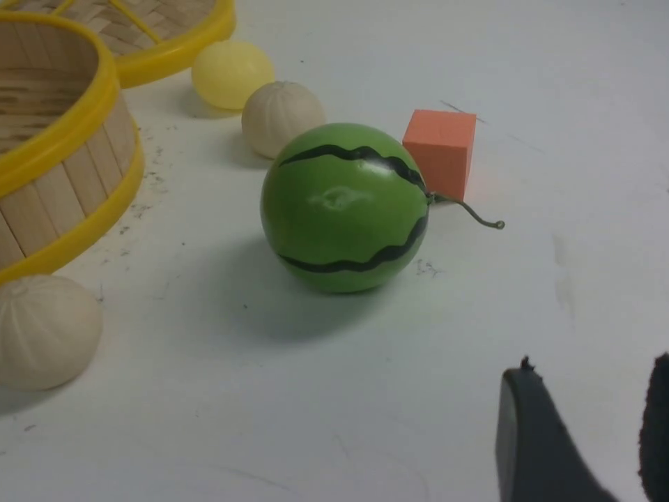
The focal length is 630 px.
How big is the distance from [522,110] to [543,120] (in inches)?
0.65

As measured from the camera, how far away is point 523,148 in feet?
1.21

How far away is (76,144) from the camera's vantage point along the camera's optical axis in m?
0.31

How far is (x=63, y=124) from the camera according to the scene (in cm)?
30.7

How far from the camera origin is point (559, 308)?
0.914 feet

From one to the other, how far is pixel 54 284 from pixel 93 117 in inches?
3.74

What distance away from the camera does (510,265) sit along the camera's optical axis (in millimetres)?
300

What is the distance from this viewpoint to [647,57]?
43.5cm

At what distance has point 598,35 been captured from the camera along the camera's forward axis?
465mm

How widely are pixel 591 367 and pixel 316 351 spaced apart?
11.3 cm

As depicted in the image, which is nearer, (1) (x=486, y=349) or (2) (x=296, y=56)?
(1) (x=486, y=349)

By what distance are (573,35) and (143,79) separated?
315mm

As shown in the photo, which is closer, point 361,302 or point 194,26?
point 361,302

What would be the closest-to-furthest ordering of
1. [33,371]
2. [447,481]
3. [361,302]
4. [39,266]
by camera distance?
[447,481], [33,371], [361,302], [39,266]

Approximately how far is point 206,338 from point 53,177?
0.355 ft

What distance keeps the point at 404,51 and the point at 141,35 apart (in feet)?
0.64

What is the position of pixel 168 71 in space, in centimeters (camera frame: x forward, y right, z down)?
(46.9, -12.1, -13.1)

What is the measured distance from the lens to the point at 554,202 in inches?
13.05

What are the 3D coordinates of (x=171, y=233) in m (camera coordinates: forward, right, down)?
(0.340, -0.087, -0.009)

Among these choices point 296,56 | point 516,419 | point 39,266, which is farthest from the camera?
point 296,56

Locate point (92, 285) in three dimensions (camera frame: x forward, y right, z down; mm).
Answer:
(316, -120, 17)

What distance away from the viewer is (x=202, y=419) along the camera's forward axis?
0.832 ft

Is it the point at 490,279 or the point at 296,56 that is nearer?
the point at 490,279
